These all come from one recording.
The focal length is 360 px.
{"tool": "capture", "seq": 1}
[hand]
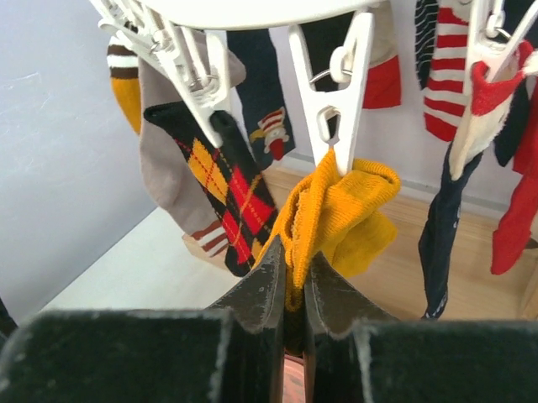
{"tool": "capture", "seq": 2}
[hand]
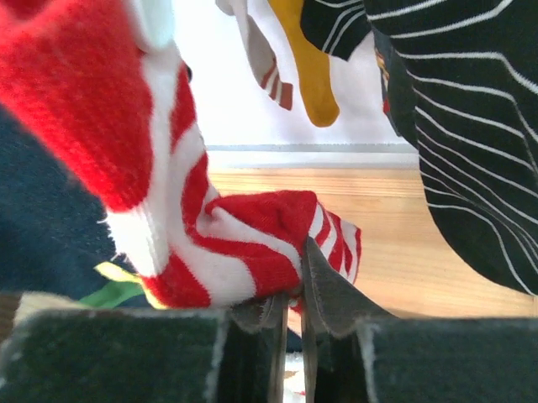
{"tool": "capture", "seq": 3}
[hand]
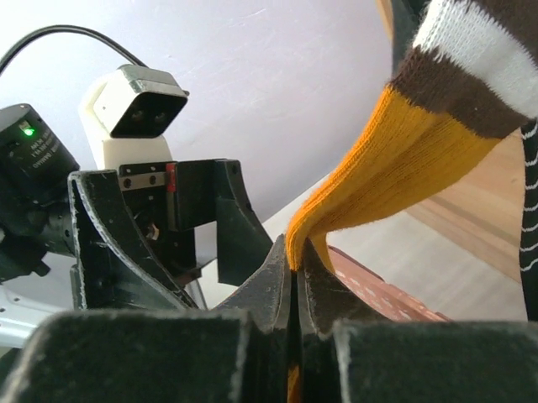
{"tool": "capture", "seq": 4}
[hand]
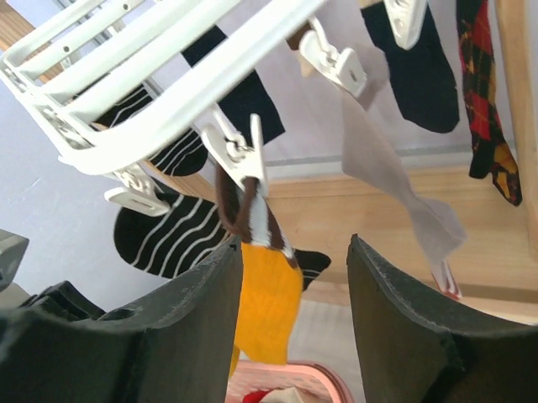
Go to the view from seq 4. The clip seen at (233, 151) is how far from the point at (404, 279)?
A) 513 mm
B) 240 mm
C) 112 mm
C)
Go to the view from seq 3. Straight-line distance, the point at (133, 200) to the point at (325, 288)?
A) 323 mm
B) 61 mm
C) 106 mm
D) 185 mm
D)
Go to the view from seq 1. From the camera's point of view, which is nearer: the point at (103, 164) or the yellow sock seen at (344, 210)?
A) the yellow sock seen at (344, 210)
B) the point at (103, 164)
A)
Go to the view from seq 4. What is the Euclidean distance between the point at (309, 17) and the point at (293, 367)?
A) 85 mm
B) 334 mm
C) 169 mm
B)
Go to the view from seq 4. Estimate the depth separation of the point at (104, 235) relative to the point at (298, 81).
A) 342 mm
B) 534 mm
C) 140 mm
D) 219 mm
C)
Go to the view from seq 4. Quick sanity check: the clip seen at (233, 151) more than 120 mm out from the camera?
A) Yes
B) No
A)
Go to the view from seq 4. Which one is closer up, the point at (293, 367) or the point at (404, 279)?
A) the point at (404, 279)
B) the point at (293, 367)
A)
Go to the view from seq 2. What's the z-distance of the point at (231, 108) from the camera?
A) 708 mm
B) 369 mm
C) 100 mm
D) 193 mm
A)
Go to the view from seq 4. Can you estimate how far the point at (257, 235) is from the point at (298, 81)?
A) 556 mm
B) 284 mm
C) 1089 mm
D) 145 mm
A)
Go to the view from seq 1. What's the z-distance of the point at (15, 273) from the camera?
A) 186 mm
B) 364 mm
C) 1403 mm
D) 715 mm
D)
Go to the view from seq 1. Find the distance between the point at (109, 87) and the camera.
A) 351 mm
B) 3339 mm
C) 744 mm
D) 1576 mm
C)
